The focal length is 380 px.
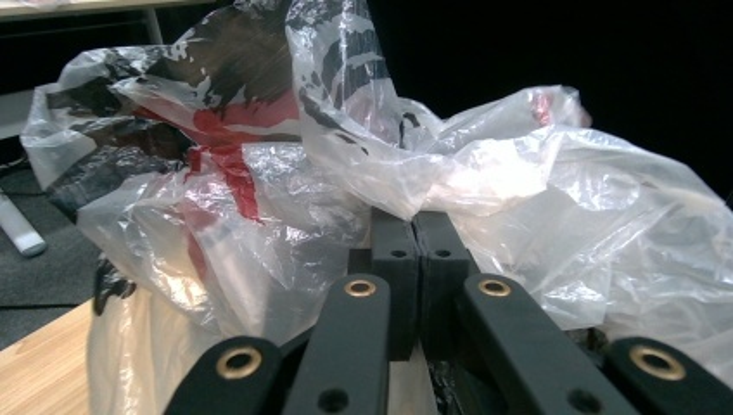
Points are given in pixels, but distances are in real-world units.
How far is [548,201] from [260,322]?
9.6cm

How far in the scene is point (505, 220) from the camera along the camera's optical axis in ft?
0.367

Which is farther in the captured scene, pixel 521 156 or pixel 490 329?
pixel 521 156

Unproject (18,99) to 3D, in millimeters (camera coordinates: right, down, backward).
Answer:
(-1298, -404, -1389)

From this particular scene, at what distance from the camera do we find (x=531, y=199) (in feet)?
0.370

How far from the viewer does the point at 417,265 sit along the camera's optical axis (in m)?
0.083

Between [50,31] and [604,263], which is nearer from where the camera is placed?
[604,263]

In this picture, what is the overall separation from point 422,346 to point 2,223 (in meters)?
1.785

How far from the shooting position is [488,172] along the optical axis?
4.34 inches

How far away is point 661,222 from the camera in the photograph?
0.113m

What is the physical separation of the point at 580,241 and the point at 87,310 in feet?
1.652

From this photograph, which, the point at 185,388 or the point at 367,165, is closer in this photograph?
the point at 185,388

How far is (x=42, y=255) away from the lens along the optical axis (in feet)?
4.112

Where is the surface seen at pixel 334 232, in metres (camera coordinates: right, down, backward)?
(-0.010, 0.008, -0.122)

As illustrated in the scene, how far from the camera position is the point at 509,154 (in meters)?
0.117

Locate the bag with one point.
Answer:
(538, 197)

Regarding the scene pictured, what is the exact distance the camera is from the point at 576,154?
0.125 m
